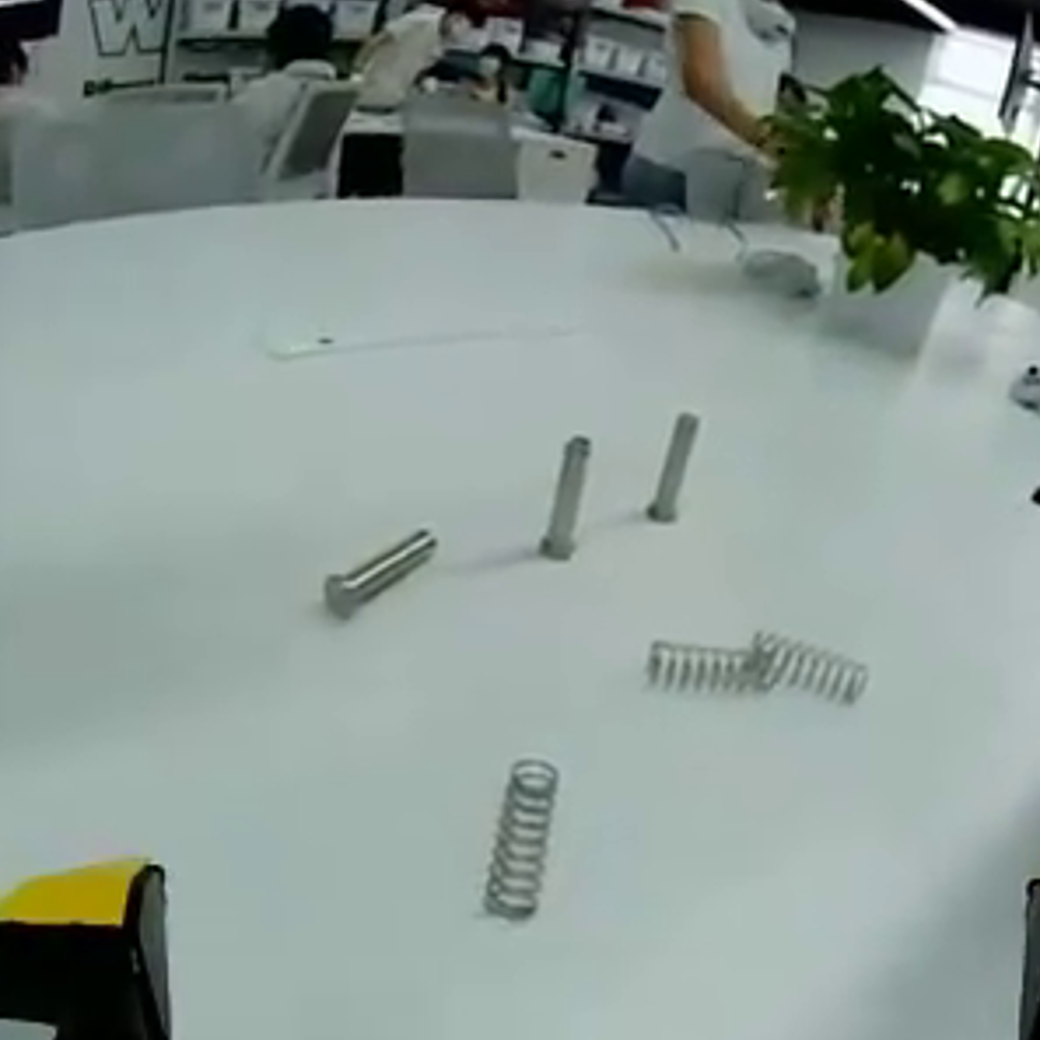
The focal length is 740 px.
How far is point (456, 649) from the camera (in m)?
0.284
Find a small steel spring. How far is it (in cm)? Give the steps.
Pixel: (674, 667)
Opposite edges: (648, 663), (760, 674)
Size in pixels = √((760 - 648)² + (674 - 663)²) = 113 px
Real size ≈ 4.8 cm
Distance = focal length · real size / size in pixels = 740 · 4.8 / 113 = 31.4 cm
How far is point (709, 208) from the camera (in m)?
1.544
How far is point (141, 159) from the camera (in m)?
0.901
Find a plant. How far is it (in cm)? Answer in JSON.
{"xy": [915, 180], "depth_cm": 71.5}
